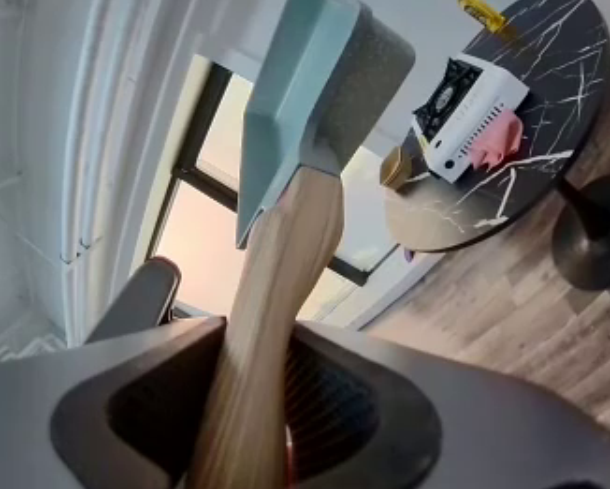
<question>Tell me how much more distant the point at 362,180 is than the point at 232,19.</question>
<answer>roughly 2.5 feet</answer>
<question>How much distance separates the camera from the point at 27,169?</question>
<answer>roughly 5.9 feet</answer>
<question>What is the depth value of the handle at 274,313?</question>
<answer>roughly 0.3 feet</answer>
